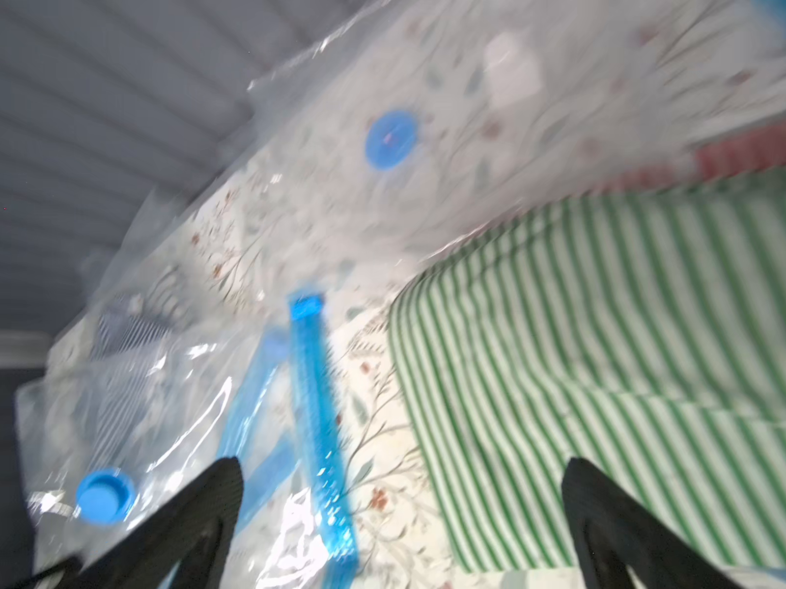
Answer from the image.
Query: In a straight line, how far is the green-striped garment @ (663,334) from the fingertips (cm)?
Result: 12.3 cm
